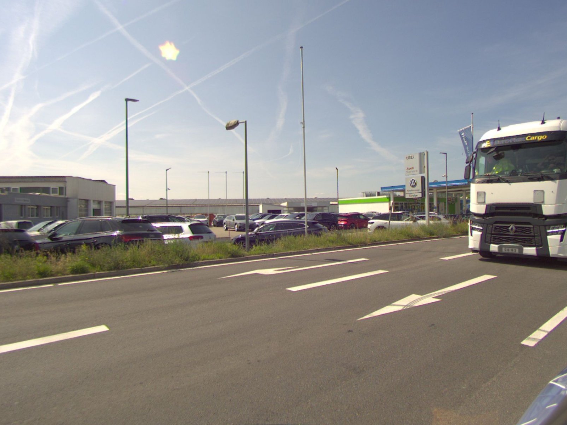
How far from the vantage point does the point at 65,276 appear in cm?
720

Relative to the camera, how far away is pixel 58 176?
48502mm

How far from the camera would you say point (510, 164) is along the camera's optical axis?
34.5 feet

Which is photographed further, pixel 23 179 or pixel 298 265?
pixel 23 179

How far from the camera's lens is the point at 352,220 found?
31.6 meters

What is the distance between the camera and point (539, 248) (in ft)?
29.6

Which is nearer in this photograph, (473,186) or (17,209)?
(473,186)

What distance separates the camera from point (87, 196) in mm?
50792

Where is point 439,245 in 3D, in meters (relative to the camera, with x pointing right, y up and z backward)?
(6.17, -1.25, -14.00)

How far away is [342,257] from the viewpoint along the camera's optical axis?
1059 cm

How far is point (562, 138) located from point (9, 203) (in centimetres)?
4404

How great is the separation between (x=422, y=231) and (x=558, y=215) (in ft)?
27.7

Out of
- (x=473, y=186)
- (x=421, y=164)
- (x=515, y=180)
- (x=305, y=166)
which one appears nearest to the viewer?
(x=515, y=180)

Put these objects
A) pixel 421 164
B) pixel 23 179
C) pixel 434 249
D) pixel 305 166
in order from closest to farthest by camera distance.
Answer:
1. pixel 434 249
2. pixel 305 166
3. pixel 421 164
4. pixel 23 179

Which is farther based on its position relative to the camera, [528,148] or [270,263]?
[528,148]

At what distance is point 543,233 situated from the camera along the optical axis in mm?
8914

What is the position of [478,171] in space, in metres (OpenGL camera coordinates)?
(5.69, 1.16, -10.34)

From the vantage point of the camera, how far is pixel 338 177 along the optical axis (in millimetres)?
55004

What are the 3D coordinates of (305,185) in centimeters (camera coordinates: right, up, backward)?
(88, 105, -1405)

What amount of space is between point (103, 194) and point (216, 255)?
178 ft

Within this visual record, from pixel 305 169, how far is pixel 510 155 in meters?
6.90

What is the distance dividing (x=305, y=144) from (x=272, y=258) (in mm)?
5669

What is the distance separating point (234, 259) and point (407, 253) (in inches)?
226
